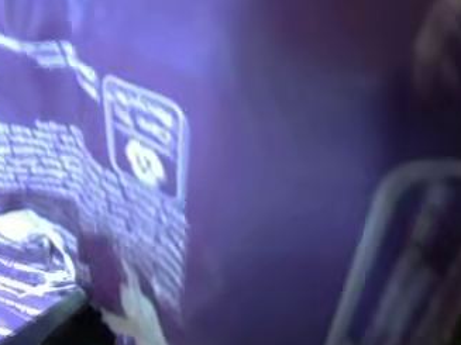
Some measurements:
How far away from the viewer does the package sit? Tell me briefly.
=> About 0.055 metres.
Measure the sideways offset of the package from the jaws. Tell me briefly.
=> For the package: 0.007 metres to the left.
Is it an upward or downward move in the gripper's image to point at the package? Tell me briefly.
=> Shift up.
